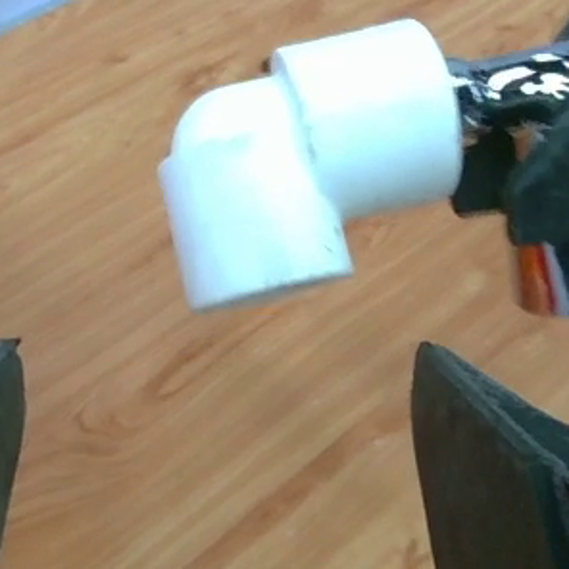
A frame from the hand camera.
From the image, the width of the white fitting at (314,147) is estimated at 5.6cm.
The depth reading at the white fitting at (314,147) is 15.2cm.
